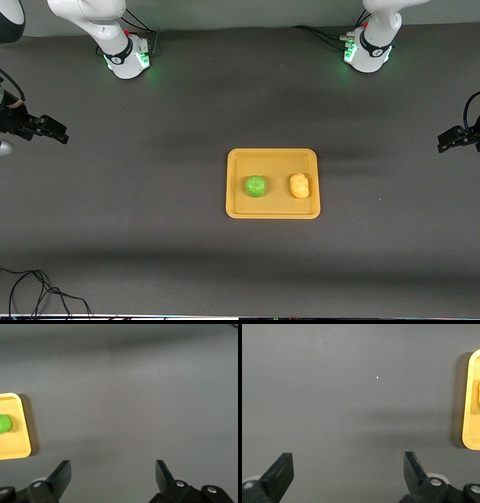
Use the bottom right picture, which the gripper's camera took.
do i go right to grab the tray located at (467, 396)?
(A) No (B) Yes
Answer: B
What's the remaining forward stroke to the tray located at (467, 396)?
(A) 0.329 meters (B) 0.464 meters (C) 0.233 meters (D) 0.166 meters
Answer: A
